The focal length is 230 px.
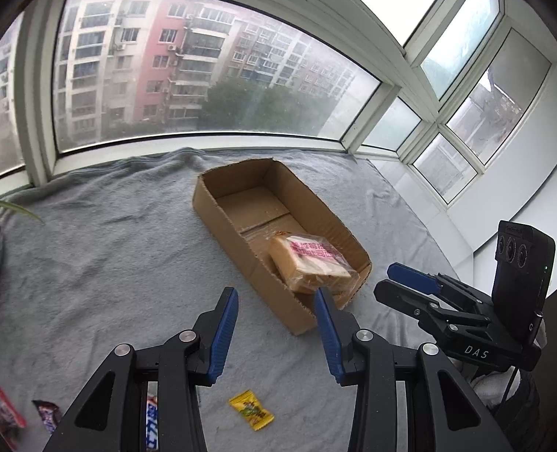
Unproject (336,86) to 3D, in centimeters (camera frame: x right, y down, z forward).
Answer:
(15.8, -38.3, 52.5)

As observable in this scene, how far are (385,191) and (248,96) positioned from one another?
1.828 feet

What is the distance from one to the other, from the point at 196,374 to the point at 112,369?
0.030 meters

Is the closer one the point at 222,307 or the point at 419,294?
the point at 222,307

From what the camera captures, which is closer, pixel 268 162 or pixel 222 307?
pixel 222 307

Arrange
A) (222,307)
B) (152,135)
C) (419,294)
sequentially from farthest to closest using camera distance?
(152,135)
(419,294)
(222,307)

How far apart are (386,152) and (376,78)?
0.593m

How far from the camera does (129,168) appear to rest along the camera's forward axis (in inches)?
12.23

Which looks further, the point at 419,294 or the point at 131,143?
the point at 131,143

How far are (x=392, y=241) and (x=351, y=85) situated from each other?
0.458 m

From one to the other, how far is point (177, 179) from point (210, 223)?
0.119 meters

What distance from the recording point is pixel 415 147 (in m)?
1.142

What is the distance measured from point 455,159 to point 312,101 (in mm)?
1097

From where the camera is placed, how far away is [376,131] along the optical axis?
2.873 ft

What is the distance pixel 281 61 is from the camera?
382 millimetres

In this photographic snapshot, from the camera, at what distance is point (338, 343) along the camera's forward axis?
2.81 inches

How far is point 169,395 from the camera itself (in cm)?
4.4

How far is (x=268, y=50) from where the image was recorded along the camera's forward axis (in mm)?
345

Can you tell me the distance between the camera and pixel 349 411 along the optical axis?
0.218 m

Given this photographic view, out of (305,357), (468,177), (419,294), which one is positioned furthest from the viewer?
(468,177)

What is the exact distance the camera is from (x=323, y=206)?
0.375 metres

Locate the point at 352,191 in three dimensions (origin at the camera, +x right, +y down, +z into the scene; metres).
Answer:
(0.204, -0.098, 0.601)

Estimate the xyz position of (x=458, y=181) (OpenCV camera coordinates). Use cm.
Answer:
(108.9, -28.6, 103.8)
